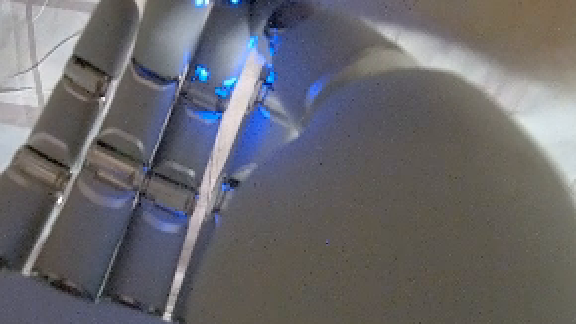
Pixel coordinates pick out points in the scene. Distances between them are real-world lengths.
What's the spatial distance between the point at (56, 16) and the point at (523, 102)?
About 44.3 cm, straight-line.
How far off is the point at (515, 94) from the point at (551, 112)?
They're about 3.6 cm apart.
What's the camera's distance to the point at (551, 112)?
About 47.4 cm.
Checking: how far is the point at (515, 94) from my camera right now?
Looks like 46.5 cm.
